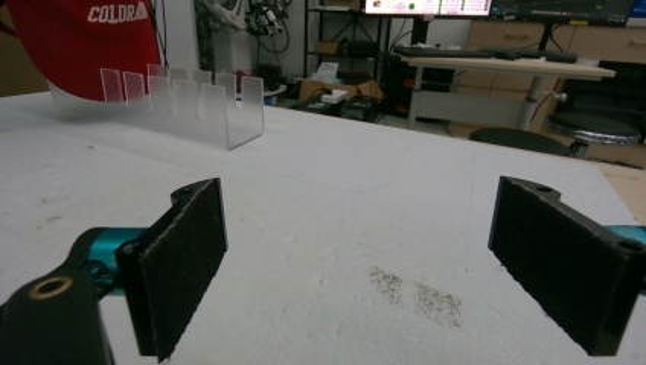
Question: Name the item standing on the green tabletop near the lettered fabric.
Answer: The tabletop is white; a clear plastic rack stands there.

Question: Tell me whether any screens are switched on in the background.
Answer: Yes, at least one screen in the background is lit up.

Question: Camera-to-rack at (189, 107) range? I need it in m. Number only.
Answer: 0.348

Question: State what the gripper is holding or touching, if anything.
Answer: Nothing; the jaws are open and empty.

